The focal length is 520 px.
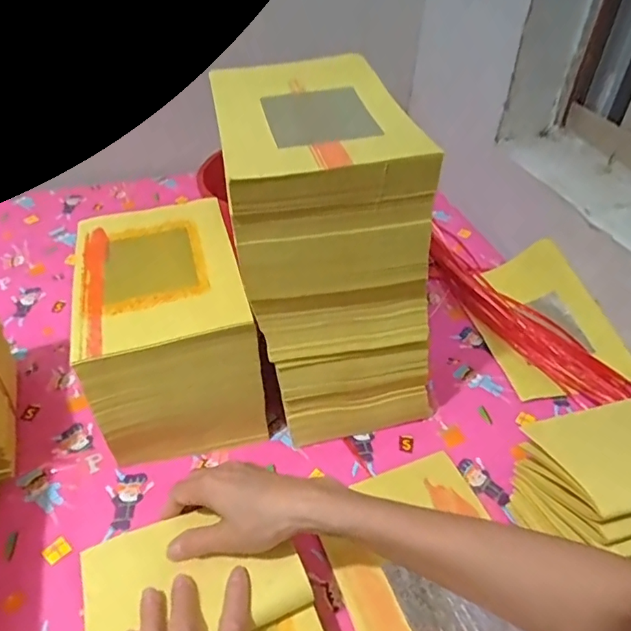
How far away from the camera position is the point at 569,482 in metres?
0.42

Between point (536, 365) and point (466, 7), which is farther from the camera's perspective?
point (466, 7)

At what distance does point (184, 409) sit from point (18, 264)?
458 mm

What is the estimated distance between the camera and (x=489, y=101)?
874mm

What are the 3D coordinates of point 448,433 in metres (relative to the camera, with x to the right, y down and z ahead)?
(0.149, 0.132, 0.577)

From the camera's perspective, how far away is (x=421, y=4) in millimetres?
1039

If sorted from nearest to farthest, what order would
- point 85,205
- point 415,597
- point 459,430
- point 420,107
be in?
point 415,597 → point 459,430 → point 85,205 → point 420,107

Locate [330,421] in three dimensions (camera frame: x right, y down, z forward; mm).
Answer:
(16, 113, 552)

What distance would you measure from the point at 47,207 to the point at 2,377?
1.454 feet

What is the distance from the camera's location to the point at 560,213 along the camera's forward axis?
2.428 ft

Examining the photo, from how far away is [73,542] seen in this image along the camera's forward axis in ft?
1.57

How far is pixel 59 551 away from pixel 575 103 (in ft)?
3.03

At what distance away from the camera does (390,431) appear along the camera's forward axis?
0.57 meters

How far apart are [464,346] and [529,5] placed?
509 mm

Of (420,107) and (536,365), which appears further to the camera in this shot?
(420,107)

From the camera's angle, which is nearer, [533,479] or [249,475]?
[249,475]

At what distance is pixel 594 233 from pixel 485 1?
46.6 cm

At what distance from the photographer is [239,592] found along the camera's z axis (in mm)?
382

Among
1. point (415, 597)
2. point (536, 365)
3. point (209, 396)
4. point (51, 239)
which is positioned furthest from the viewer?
point (51, 239)

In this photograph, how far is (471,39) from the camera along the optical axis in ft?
3.01

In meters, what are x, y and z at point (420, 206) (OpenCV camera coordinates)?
(0.084, -0.088, 0.416)

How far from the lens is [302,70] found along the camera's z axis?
0.50 meters

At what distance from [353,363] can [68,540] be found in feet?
1.03
